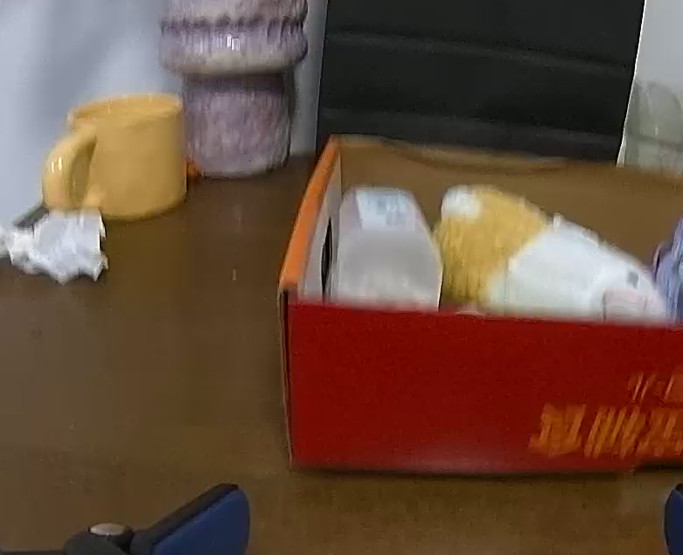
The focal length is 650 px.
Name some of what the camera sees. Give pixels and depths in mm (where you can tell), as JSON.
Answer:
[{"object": "red cardboard box", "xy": [620, 395], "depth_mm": 208}, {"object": "yellow mug", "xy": [121, 168], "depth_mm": 462}, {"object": "clear plastic container", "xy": [383, 260]}, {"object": "plush toy", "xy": [533, 260], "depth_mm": 284}, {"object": "crumpled tissue", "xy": [32, 250], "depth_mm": 395}]

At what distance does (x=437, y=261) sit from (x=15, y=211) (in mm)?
642

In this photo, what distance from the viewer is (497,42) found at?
0.49m

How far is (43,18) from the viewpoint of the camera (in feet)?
2.07

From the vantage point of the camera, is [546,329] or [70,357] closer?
[546,329]

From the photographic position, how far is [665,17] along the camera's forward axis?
55.8 cm

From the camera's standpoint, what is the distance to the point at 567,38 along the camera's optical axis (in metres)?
0.48

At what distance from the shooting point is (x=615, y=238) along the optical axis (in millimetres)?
416

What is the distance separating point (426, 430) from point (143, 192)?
1.102ft

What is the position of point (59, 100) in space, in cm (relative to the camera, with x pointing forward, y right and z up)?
(66.7, -32.2, 20.0)

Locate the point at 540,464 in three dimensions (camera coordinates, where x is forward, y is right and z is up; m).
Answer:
(0.226, 0.072, -0.069)

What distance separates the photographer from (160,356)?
31.7 centimetres

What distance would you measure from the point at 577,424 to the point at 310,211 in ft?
0.45

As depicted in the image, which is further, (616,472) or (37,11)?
(37,11)

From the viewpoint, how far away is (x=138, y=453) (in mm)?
253

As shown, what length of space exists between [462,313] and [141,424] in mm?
154

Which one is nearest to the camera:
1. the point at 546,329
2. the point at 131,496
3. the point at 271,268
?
the point at 546,329

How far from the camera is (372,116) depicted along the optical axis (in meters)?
0.53
